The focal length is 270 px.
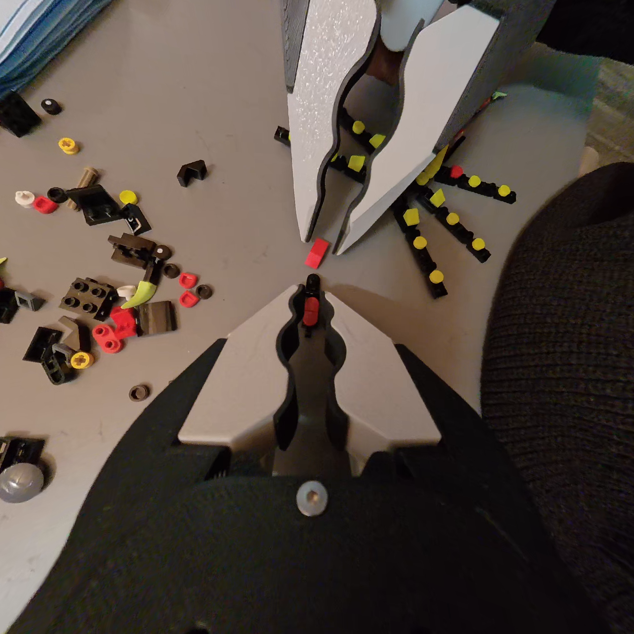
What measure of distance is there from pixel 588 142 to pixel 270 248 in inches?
12.43

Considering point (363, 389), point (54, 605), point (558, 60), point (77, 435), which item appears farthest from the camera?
point (558, 60)

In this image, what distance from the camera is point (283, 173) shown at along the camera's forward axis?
0.169 meters

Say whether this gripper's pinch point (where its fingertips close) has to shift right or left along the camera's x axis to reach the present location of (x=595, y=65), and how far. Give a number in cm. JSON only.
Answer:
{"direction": "right", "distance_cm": 26.8}

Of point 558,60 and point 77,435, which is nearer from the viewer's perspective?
point 77,435

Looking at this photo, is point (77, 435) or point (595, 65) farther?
point (595, 65)

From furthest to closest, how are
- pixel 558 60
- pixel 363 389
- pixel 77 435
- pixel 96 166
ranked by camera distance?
pixel 558 60, pixel 96 166, pixel 77 435, pixel 363 389

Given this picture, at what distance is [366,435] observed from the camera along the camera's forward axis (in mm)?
67

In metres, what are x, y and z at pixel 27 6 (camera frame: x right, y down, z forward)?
(-0.153, -0.165, 0.141)

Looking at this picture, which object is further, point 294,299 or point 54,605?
point 294,299

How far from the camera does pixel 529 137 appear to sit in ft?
0.715

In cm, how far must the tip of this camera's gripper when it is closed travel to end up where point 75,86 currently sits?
18.6

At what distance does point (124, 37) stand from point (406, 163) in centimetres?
20.3

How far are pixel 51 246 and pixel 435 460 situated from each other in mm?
191

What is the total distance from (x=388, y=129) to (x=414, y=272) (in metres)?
0.110

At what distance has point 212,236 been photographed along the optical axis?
152mm

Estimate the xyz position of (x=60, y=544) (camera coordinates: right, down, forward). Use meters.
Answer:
(-0.106, 0.094, 0.110)

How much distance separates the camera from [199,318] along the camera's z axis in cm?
14.1

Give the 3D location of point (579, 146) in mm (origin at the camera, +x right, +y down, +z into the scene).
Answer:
(223, -145, 226)

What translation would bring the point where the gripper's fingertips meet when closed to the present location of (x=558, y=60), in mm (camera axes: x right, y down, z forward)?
(224, -224, 94)

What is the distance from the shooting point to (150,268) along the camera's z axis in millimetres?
137

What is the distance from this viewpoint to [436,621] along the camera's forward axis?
0.123 ft

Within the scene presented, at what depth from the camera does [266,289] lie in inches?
5.95

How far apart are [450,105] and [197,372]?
0.135m

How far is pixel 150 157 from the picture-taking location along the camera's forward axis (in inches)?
6.11

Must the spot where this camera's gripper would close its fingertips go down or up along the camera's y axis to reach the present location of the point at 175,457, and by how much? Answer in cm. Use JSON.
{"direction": "down", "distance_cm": 4.6}

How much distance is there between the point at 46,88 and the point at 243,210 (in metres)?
0.130
